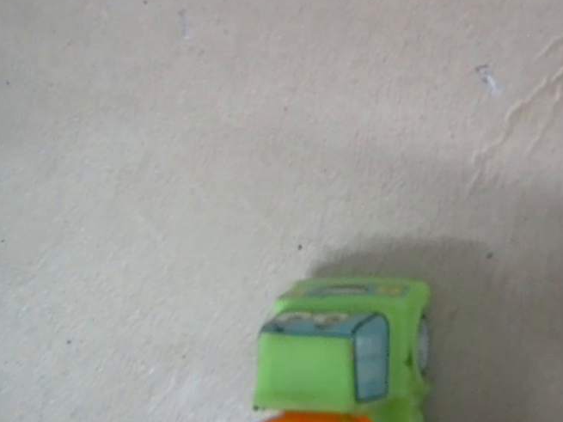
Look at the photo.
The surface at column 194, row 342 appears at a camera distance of 14 cm.
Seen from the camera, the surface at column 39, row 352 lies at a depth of 16 cm.
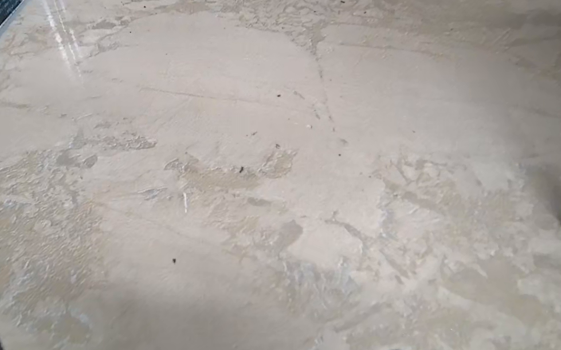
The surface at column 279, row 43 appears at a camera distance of 29 cm.
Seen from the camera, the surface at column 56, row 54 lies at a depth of 26 cm.
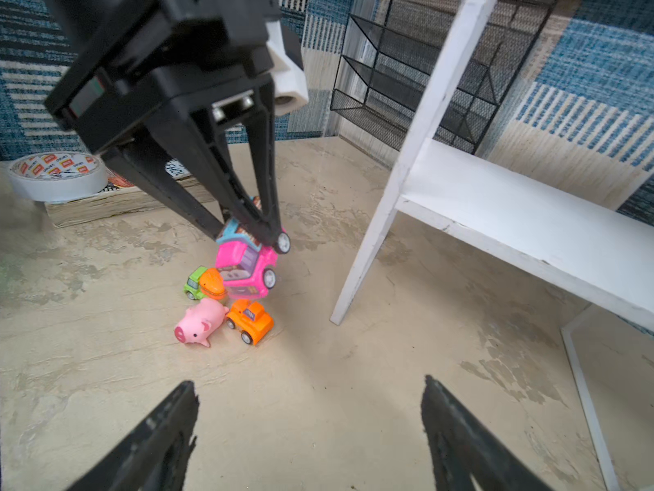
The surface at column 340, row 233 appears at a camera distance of 45 cm.
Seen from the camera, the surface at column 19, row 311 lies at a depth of 23 cm.
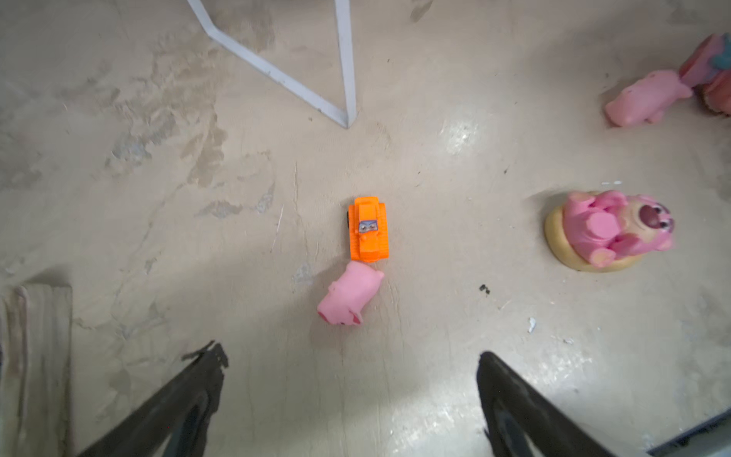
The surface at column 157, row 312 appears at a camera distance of 20 cm.
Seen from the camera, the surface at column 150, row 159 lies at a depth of 24 cm.
